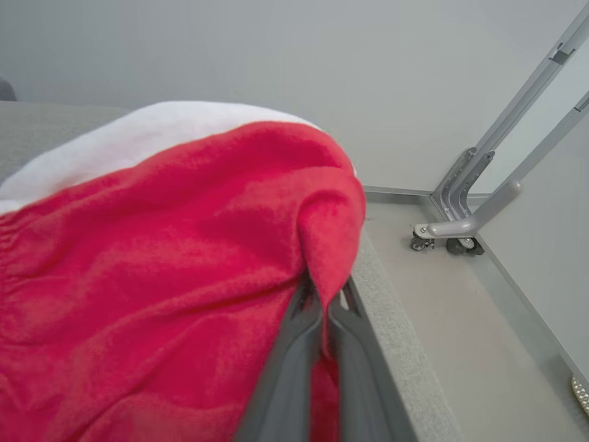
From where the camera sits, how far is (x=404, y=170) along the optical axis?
783 millimetres

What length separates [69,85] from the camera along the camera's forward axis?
50.6cm

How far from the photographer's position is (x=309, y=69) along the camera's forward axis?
558 millimetres

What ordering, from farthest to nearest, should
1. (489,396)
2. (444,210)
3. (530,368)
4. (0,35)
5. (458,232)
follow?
(444,210) > (458,232) > (530,368) > (489,396) > (0,35)

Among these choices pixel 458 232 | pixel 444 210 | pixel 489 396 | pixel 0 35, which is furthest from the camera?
pixel 444 210

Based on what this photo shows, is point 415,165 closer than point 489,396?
No

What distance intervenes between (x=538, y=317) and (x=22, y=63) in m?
1.027

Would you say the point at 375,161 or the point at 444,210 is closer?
the point at 375,161

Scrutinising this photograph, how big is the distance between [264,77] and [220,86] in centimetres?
7.8

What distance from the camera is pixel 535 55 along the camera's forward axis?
0.597 metres

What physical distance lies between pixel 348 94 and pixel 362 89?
30mm

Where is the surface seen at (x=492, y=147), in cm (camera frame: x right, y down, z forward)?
(50.4, -19.0, 74.1)

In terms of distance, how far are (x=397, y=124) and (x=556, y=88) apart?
366mm

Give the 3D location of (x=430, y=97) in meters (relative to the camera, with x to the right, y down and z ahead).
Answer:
(0.287, -0.261, 0.636)

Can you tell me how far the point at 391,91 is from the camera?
2.014 ft

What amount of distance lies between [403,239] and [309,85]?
1.412 feet

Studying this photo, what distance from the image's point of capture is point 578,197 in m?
0.528

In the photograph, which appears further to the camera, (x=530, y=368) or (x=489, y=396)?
(x=530, y=368)

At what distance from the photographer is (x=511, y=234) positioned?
2.133 ft

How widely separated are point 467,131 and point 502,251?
11.94 inches

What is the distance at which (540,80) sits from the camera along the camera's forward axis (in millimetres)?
628

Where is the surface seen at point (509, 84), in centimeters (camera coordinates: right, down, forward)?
(46.7, -29.9, 63.6)

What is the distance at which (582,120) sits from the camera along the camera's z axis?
529mm
